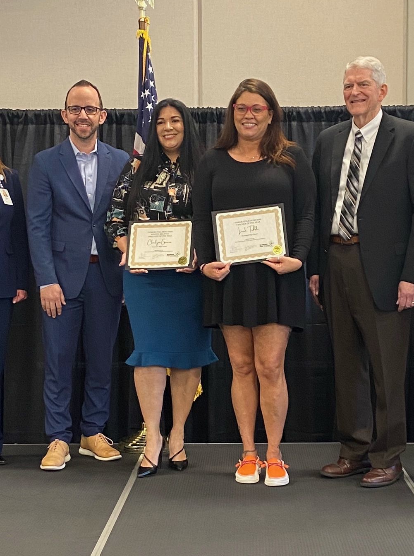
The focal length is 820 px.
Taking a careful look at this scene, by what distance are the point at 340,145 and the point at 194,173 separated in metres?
0.63

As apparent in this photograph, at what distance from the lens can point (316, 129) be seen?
4.49 meters

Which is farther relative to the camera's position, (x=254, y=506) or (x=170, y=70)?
(x=170, y=70)

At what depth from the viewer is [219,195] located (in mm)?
3376

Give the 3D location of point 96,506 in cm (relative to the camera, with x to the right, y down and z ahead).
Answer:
(-43, 90, 320)

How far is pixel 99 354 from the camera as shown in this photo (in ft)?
12.9

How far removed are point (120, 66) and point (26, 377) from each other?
2.03 metres

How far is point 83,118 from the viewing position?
12.4 feet

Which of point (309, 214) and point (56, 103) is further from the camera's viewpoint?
point (56, 103)

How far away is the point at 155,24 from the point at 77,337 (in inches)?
89.8

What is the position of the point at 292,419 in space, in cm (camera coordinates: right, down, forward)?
(48, 78, 451)

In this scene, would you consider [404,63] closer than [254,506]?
No

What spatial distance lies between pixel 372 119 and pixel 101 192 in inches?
51.0

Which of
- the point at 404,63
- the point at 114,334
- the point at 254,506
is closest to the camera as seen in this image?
the point at 254,506

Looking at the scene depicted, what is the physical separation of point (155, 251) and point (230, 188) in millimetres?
446

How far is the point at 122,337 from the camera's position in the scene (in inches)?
179

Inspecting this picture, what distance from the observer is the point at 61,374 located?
3877mm

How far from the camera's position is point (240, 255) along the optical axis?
11.0 feet

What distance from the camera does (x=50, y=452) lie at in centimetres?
382

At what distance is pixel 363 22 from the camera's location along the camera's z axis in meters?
5.15

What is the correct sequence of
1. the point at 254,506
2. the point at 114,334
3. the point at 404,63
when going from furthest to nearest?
the point at 404,63 → the point at 114,334 → the point at 254,506

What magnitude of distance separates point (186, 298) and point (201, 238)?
322mm

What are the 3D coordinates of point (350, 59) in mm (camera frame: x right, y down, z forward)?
(904, -1375, 5161)
